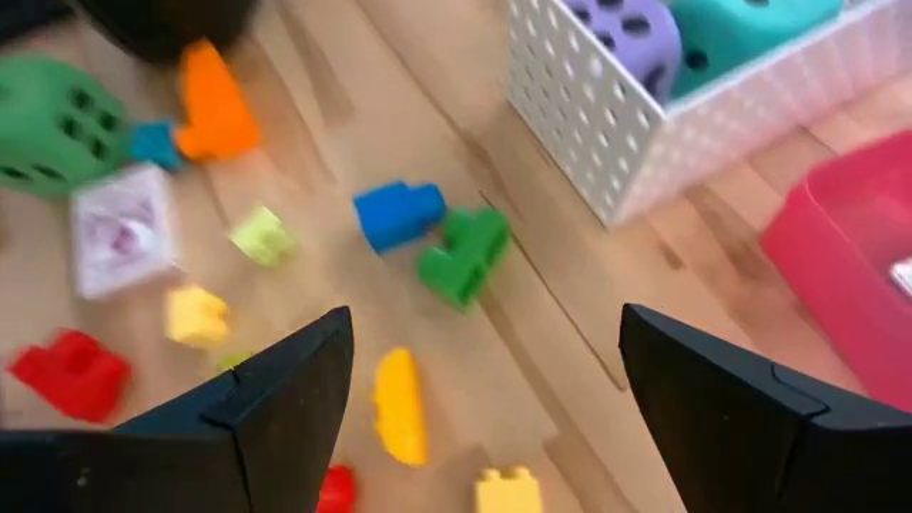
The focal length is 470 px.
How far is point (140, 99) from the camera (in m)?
0.417
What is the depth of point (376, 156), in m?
0.369
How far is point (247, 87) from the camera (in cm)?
41.1
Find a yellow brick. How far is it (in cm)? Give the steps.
Pixel: (508, 493)
Endpoints: (476, 490), (539, 490)
Apparent size = 539 − 476 = 63 px
True size ≈ 3.2 cm
Depth = focal length × true size / apparent size = 470 × 3.2 / 63 = 23.9 cm
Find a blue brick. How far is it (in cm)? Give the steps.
Pixel: (401, 208)
Endpoints: (361, 227), (441, 195)
Apparent size = √((441 − 361)² + (227 − 195)²) = 86 px
True size ≈ 5.8 cm
Depth = focal length × true size / apparent size = 470 × 5.8 / 86 = 31.7 cm
